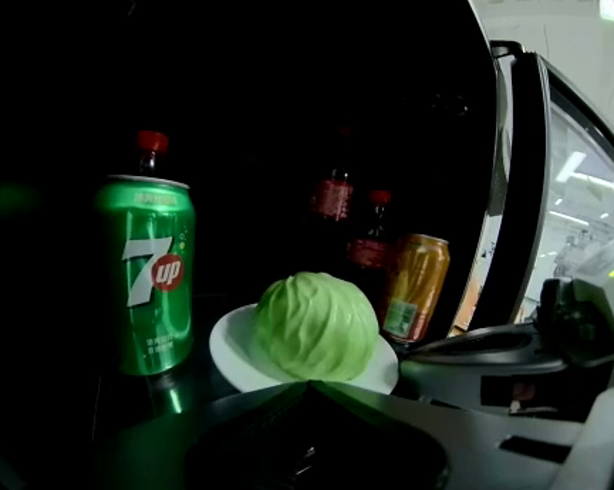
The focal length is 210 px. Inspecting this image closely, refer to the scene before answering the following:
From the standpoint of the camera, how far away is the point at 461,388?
9.8 centimetres

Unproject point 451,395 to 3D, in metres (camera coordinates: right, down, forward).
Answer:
(0.093, 0.093, 0.102)

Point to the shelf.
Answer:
(128, 404)

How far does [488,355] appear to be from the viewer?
0.312 feet

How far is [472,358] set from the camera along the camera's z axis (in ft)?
0.328

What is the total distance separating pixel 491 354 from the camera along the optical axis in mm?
95

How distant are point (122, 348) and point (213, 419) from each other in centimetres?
8.2

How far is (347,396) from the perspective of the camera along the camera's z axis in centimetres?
7.3

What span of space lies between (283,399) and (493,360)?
4.70 inches

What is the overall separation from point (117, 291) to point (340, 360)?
13.2 centimetres

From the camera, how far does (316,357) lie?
0.396 ft

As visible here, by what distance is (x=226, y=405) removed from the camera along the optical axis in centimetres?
6.3

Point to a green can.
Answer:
(147, 280)

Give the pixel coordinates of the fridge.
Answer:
[270,77]

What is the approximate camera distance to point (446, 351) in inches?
4.75

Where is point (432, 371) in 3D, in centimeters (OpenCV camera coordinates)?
(8.3, 8.0, 11.4)

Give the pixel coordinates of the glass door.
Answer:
(556, 189)
